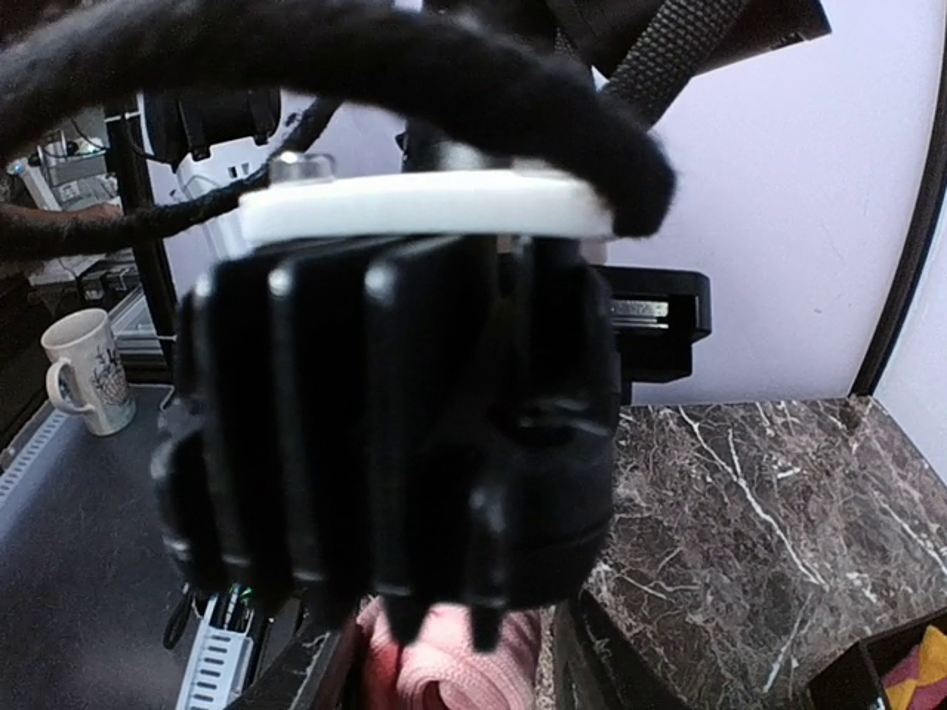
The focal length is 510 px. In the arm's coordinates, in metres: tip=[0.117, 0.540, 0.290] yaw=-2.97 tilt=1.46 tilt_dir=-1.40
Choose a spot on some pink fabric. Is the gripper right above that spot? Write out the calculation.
Pink fabric: at (435, 673)
Going straight down, the gripper lands: below the image
Offset right in the image ~ -0.006 m
Offset up in the image ~ -0.010 m, after correcting for the viewing angle (in raw pixels, the point is above the landing spot)
Image right, in the arm's axes = (cos(yaw), sin(yaw)) = (cos(-2.97), sin(-2.97)) = (-0.985, -0.171)
Image up, in the arm's axes = (-sin(yaw), cos(yaw)) = (0.171, -0.985)
Move = offset right * image right + offset up * image up = -0.006 * (-0.985, -0.171) + (-0.010) * (0.171, -0.985) = (0.004, 0.011) m
New position = tip + move = (0.117, 0.540) + (0.004, 0.011) = (0.121, 0.551) m
Length of the move = sqrt(0.004**2 + 0.011**2) = 0.012 m
Lined up (within 0.02 m)? 0.012 < 0.02, so yes
